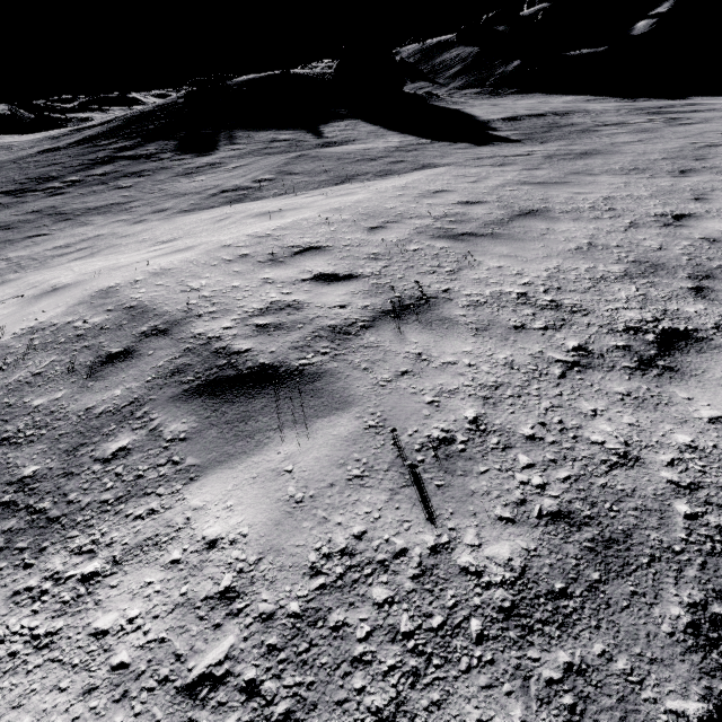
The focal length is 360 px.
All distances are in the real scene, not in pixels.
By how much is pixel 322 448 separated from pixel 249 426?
59cm

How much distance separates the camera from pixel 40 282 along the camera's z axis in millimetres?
5926

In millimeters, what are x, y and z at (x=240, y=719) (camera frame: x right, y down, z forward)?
(-422, 1259, 1269)

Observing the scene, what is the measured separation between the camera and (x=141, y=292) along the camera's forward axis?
399 centimetres

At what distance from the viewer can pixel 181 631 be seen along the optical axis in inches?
58.1

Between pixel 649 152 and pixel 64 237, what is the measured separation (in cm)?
1674

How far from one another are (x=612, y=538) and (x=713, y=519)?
549 mm

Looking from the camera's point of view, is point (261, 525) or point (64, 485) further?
point (64, 485)

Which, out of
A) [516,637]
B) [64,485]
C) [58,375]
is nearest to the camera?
[516,637]

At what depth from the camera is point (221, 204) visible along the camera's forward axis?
10.5 metres

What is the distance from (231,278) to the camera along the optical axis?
429 centimetres

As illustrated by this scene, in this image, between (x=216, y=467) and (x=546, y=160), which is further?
(x=546, y=160)

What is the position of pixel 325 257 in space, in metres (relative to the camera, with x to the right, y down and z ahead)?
(-0.47, -1.37, 4.79)

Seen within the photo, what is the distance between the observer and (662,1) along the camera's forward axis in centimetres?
5256

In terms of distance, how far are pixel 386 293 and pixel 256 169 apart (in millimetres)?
11738

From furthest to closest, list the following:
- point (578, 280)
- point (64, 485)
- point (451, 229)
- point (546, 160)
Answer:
point (546, 160)
point (451, 229)
point (578, 280)
point (64, 485)

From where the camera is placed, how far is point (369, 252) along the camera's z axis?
493 centimetres

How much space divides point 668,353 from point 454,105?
28.4 meters

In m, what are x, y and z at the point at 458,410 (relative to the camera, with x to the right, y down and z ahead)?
(0.64, 0.32, 2.38)

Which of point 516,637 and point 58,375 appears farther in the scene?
point 58,375

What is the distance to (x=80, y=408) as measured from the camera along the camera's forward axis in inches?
109

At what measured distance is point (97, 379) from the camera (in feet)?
9.84

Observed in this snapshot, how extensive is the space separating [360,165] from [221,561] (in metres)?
12.5
